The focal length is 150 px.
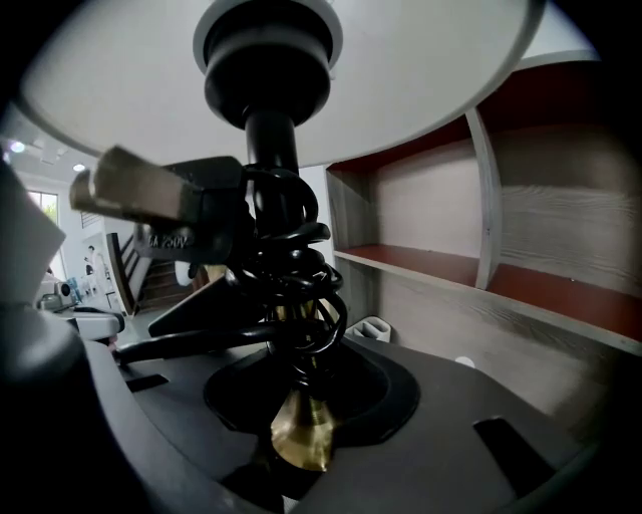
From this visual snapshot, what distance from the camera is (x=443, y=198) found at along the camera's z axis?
232mm

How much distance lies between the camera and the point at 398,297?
0.379 metres

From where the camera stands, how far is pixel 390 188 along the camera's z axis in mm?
341

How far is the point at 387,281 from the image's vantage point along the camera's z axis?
1.340 feet

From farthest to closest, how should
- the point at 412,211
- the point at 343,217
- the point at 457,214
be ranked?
the point at 343,217, the point at 412,211, the point at 457,214

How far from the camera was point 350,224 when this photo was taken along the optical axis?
0.395 m

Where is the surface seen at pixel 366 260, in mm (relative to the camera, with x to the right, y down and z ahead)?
(88, 8, 283)

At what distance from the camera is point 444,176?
0.217 meters

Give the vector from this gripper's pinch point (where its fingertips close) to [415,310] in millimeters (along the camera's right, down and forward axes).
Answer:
(246, 84, 225)

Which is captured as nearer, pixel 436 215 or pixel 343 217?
pixel 436 215

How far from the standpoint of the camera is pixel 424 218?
0.280 metres

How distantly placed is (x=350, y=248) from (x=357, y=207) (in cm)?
11.5

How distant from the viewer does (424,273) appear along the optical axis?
18.2cm

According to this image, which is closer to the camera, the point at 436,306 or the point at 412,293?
the point at 436,306

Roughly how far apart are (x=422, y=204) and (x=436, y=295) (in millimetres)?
200

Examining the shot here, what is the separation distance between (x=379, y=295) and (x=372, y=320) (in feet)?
0.286

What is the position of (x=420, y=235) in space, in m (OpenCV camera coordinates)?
(0.221, -0.046, 0.297)

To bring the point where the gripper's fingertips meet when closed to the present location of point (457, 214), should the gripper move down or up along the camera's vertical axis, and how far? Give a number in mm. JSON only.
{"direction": "up", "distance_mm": 130}

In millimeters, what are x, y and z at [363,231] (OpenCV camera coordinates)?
(121, -70, 413)

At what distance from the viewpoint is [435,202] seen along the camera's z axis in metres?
0.249

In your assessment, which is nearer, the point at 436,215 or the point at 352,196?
the point at 436,215

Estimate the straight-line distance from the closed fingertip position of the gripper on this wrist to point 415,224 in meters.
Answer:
0.320

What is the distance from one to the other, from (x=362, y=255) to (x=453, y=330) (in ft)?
0.865

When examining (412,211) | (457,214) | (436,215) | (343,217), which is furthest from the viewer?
(343,217)

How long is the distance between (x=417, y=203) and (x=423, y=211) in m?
0.023

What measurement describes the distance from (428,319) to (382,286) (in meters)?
0.161
